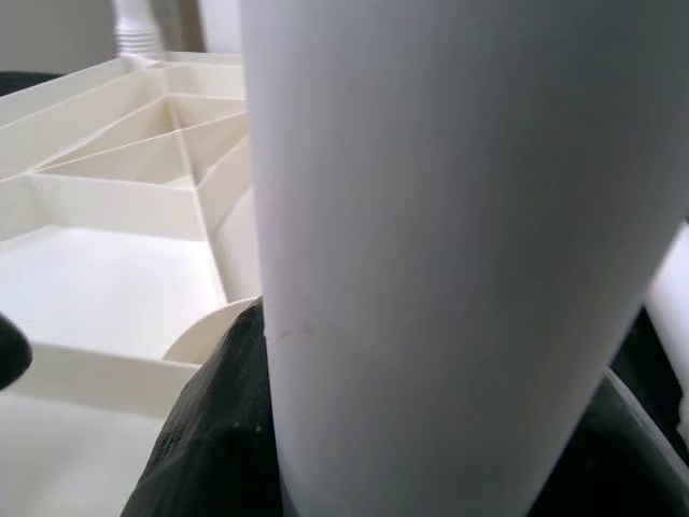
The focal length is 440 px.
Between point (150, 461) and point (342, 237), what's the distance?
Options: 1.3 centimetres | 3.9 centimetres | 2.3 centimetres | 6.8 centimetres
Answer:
3.9 centimetres
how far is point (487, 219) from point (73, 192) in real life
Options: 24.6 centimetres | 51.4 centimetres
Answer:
24.6 centimetres
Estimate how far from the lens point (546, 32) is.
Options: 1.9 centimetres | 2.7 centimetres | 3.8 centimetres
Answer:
3.8 centimetres
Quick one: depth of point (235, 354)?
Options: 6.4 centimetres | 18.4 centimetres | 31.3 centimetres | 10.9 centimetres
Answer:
6.4 centimetres
